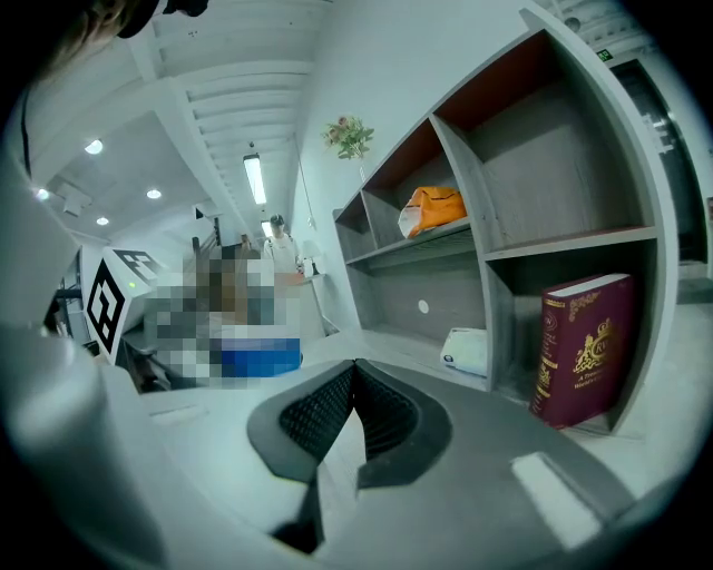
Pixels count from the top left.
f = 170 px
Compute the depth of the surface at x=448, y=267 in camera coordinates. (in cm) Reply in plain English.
The surface at x=448, y=267 appears at a camera distance of 44.4 cm.
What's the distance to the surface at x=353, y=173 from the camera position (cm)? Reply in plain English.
In camera coordinates, the surface at x=353, y=173 has a depth of 80.7 cm.
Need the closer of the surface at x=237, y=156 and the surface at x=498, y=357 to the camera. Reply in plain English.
Measured from the camera, the closer of the surface at x=237, y=156 and the surface at x=498, y=357 is the surface at x=498, y=357.
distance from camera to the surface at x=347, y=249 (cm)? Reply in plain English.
The depth at the surface at x=347, y=249 is 80.9 cm.
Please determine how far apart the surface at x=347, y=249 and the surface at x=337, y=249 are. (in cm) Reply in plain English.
The actual distance between the surface at x=347, y=249 and the surface at x=337, y=249 is close to 50.4 cm.
